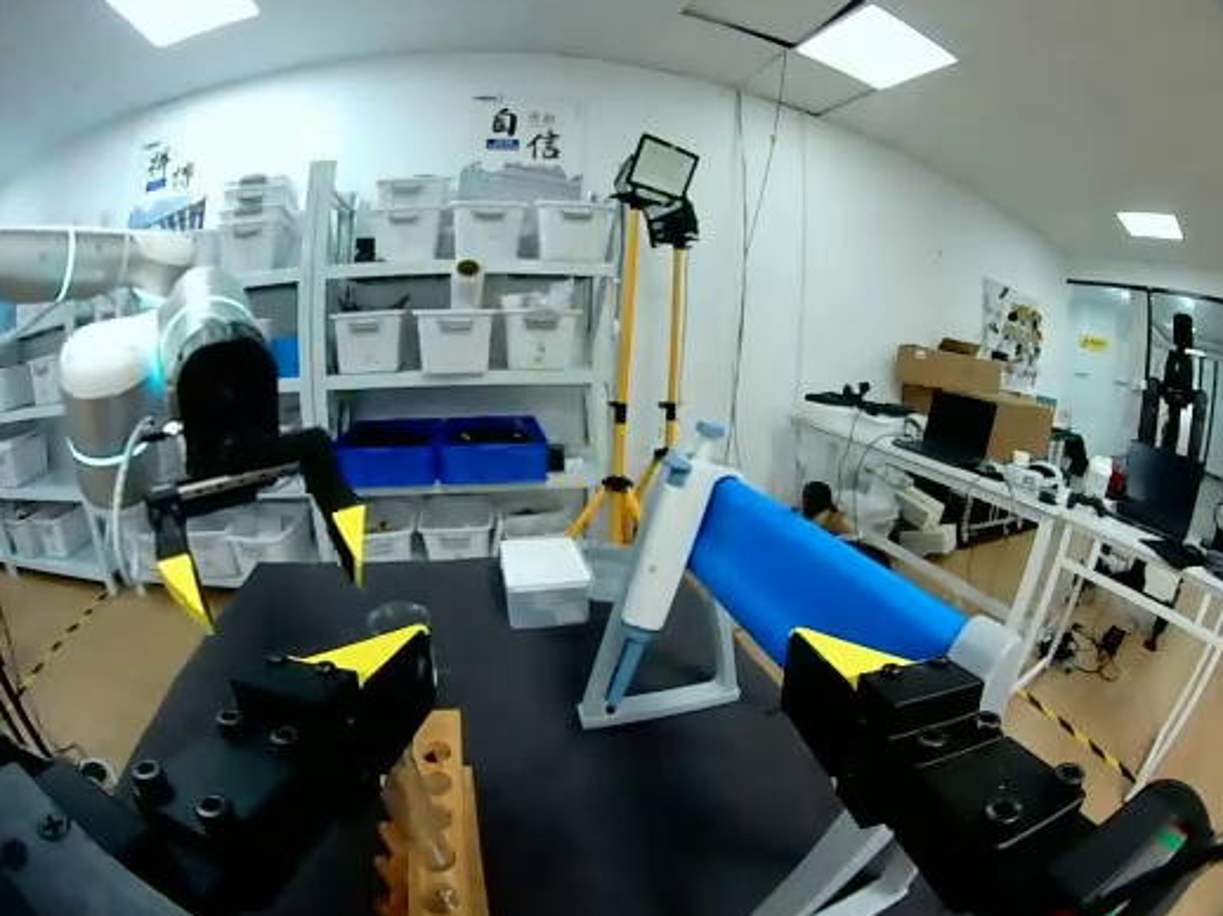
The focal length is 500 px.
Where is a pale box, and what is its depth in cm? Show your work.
Position in the image: (548, 581)
Opposite edges: (503, 584), (592, 578)
Apparent span = √((592 − 503)² + (584 − 578)²) = 89 px
Real span ≈ 10.9 cm
Depth = focal length × real span ÷ apparent span = 500 × 10.9 ÷ 89 = 61.2 cm
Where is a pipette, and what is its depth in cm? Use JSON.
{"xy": [655, 548], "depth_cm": 31.6}
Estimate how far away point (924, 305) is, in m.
2.923
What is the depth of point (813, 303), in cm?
268.5
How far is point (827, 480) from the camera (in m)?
2.818
